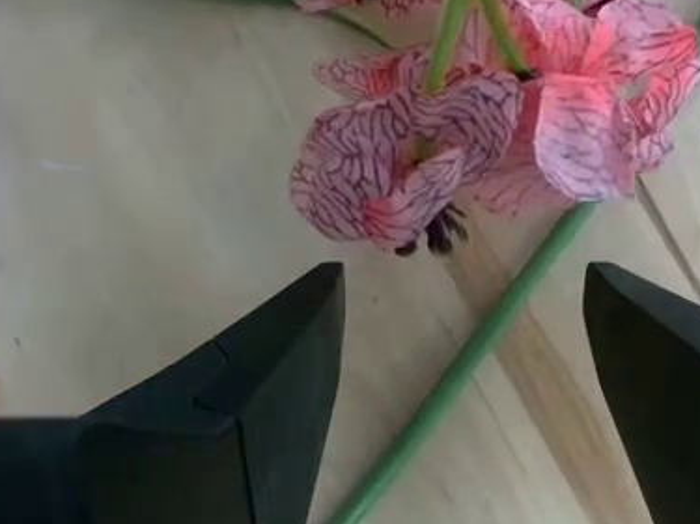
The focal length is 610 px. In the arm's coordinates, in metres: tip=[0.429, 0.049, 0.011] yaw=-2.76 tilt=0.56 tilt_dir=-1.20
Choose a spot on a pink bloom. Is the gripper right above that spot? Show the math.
Pink bloom: pixel (402, 146)
Going straight down, the gripper lands at: (472, 295)
Gap right in the picture ≈ -0.014 m
Gap up in the picture ≈ 0.017 m
Picture right, in the arm's axes = (cos(yaw), sin(yaw)) = (cos(-2.76), sin(-2.76)) = (-0.928, -0.372)
Picture up, in the arm's axes = (-sin(yaw), cos(yaw)) = (0.372, -0.928)
Move = gap right * picture right + gap up * picture up = -0.014 * (-0.928, -0.372) + 0.017 * (0.372, -0.928) = (0.019, -0.011) m
Target = tip + move = (0.429, 0.049) + (0.019, -0.011) = (0.448, 0.038) m
Length of the move = sqrt(0.019^2 + (-0.011)^2) = 0.022 m
Lined up (within 0.02 m)? 0.022 >= 0.02, so no
